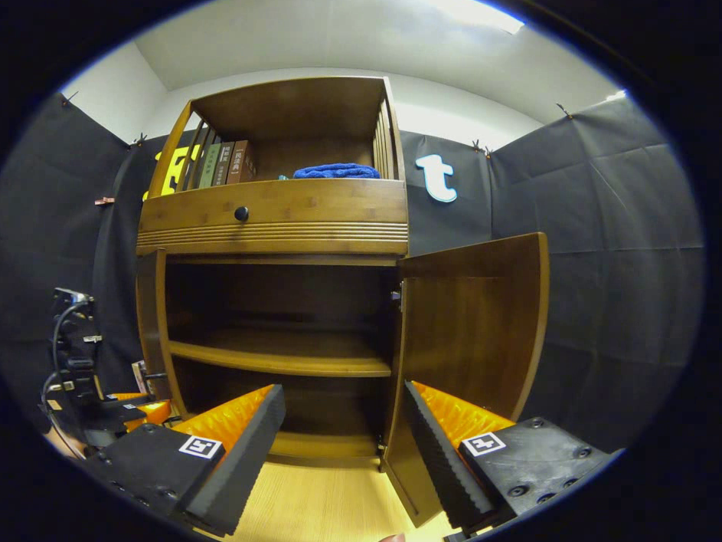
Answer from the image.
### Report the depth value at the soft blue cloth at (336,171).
around 50.1 centimeters

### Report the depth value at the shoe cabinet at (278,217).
around 39.4 centimeters

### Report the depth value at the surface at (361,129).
around 76.7 centimeters

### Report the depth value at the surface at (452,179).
around 109.6 centimeters

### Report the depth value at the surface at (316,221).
around 39.9 centimeters

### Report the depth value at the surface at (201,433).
around 6.7 centimeters

